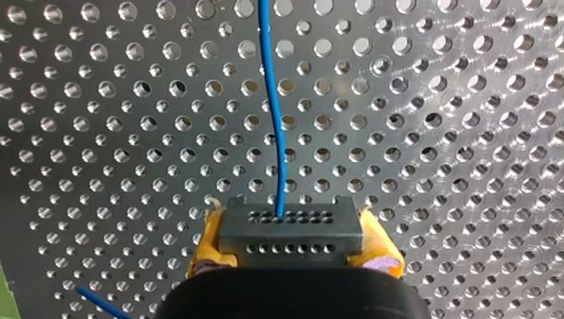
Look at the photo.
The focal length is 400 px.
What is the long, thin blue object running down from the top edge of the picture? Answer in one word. Cable
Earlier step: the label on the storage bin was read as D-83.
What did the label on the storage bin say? D-83
What is the depth value of the point at (55, 122), in cm? No need to be exact. 24cm.
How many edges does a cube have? 12 edges
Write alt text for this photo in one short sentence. A dark grey block with a blue wire is held in front of a perforated metal sheet.
How far from the camera would you say the connector near (290, 233) is, in cm? No need to be exact. 11cm.
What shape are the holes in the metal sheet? Round
